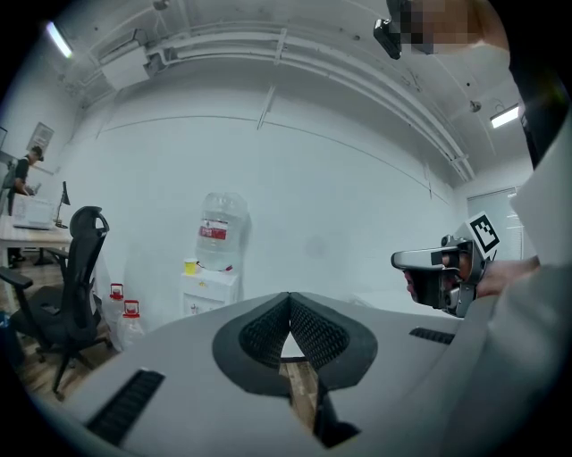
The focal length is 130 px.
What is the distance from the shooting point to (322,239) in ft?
3.457

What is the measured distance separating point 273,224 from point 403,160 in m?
1.899

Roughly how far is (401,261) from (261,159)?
3.665ft

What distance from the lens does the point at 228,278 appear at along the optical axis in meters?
0.700

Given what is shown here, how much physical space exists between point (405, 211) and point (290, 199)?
4.510 feet

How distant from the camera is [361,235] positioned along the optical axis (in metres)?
1.124

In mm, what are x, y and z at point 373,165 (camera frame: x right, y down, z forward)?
(923, -665, 1220)

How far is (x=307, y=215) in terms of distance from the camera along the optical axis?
1.049 metres

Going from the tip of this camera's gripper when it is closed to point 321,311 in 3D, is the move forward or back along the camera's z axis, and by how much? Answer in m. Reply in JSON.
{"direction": "back", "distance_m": 0.031}

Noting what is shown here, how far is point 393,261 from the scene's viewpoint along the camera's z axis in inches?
7.15

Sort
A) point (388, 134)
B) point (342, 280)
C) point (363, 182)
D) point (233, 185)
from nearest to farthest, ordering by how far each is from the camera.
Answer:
point (233, 185) → point (342, 280) → point (363, 182) → point (388, 134)

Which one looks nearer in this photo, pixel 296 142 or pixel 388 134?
pixel 296 142

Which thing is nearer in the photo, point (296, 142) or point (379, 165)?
point (296, 142)

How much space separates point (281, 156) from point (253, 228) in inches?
25.45

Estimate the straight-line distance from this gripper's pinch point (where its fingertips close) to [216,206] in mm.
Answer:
743

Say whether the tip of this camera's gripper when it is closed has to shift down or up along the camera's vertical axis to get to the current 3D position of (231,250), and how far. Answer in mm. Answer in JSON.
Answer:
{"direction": "down", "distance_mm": 83}

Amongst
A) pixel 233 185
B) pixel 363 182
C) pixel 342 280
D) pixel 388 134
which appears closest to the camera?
pixel 233 185

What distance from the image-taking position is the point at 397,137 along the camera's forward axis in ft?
4.490

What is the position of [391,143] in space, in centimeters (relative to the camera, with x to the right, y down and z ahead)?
(136.3, -110.6, 132.6)

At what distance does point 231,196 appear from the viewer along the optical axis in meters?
0.755

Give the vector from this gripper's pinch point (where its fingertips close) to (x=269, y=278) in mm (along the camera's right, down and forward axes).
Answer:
(-135, 329, 849)

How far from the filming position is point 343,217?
110.4 cm

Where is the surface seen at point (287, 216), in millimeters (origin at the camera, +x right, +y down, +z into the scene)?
(6, -85, 1020)

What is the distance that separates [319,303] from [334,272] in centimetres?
108.0

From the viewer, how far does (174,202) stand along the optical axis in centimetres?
87.8

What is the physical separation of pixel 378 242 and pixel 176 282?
5.903ft
